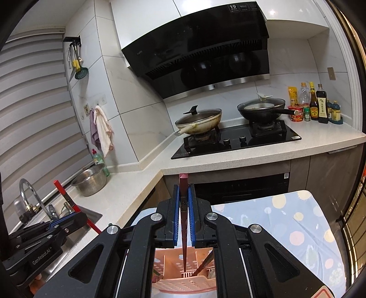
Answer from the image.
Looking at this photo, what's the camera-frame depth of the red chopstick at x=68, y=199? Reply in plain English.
The range from the camera to the red chopstick at x=68, y=199 is 0.124m.
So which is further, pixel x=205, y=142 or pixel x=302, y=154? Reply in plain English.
Comparing pixel x=205, y=142 with pixel x=302, y=154, the object at greater depth is pixel x=205, y=142.
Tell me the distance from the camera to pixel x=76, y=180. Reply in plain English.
Seen from the camera, pixel x=76, y=180 lies at a depth of 0.726m.
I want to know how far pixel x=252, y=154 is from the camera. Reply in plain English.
The camera sees pixel x=252, y=154 at a depth of 0.606m.
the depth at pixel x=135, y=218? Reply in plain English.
Pixel x=135, y=218 is at a depth of 0.531m.
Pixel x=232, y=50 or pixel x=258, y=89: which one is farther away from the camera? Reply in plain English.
Of pixel x=232, y=50 and pixel x=258, y=89, the one with the larger depth is pixel x=258, y=89.
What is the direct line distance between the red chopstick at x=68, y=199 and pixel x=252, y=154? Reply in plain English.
Straight-line distance, the red chopstick at x=68, y=199 to pixel x=252, y=154: 0.667m.
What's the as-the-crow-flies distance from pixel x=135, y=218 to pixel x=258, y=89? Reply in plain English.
From pixel x=135, y=218 to pixel x=258, y=89 it is 1.161m.
